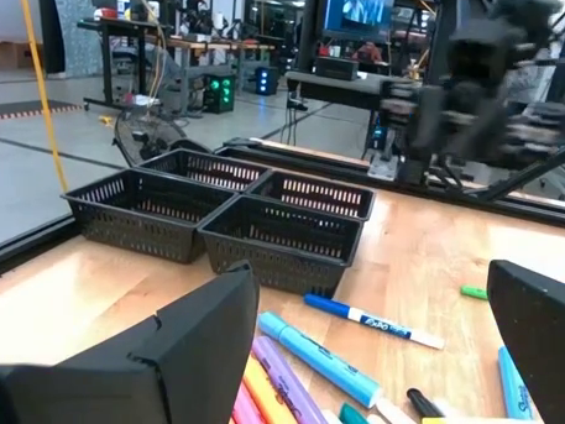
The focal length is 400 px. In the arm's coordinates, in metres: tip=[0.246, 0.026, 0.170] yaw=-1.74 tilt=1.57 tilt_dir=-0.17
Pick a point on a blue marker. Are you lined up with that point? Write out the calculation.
Blue marker: at (328, 305)
Spot straight below the gripper: below the image
Error right in the image ≈ 0.009 m
Error up in the image ≈ 0.230 m
Image right, in the arm's axes = (cos(yaw), sin(yaw)) = (cos(-1.74), sin(-1.74)) = (-0.168, -0.986)
Image up, in the arm's axes = (-sin(yaw), cos(yaw)) = (0.986, -0.168)
Move = error right × image right + error up × image up = 0.009 × (-0.168, -0.986) + 0.230 × (0.986, -0.168) = (0.225, -0.048) m
Target = tip + move = (0.246, 0.026) + (0.225, -0.048) = (0.471, -0.022) m
Distance to move = √(0.225² + (-0.048)²) = 0.230 m
Lined up (within 0.02 m)? 0.230 ≥ 0.02, so no
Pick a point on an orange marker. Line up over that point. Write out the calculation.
Orange marker: at (271, 404)
Spot straight below the gripper: below the image
Error right in the image ≈ -0.025 m
Error up in the image ≈ 0.101 m
Image right, in the arm's axes = (cos(yaw), sin(yaw)) = (cos(-1.74), sin(-1.74)) = (-0.168, -0.986)
Image up, in the arm's axes = (-sin(yaw), cos(yaw)) = (0.986, -0.168)
Move = error right × image right + error up × image up = -0.025 × (-0.168, -0.986) + 0.101 × (0.986, -0.168) = (0.104, 0.008) m
Target = tip + move = (0.246, 0.026) + (0.104, 0.008) = (0.350, 0.034) m
Distance to move = √(0.104² + 0.008²) = 0.104 m
Lined up before the move (within 0.02 m)? 0.104 ≥ 0.02, so no
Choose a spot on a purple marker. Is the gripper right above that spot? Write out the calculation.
Purple marker: at (287, 385)
Spot straight below the gripper: below the image
Error right in the image ≈ -0.018 m
Error up in the image ≈ 0.117 m
Image right, in the arm's axes = (cos(yaw), sin(yaw)) = (cos(-1.74), sin(-1.74)) = (-0.168, -0.986)
Image up, in the arm's axes = (-sin(yaw), cos(yaw)) = (0.986, -0.168)
Move = error right × image right + error up × image up = -0.018 × (-0.168, -0.986) + 0.117 × (0.986, -0.168) = (0.118, -0.002) m
Target = tip + move = (0.246, 0.026) + (0.118, -0.002) = (0.364, 0.024) m
Distance to move = √(0.118² + (-0.002)²) = 0.118 m
Lined up (within 0.02 m)? 0.118 ≥ 0.02, so no
